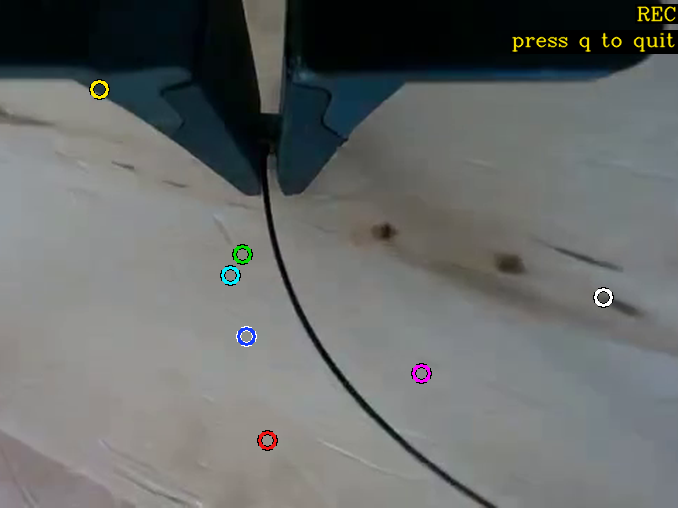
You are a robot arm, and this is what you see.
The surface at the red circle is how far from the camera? Around 110 millimeters.
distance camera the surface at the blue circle Approximately 111 millimeters.
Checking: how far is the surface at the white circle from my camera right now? The camera is 89 millimeters from the surface at the white circle.
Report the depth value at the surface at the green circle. It's 111 millimeters away.
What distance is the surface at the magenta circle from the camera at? Around 99 millimeters.
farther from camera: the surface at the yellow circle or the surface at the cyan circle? I'd go with the surface at the cyan circle.
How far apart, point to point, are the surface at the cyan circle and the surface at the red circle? roughly 41 millimeters
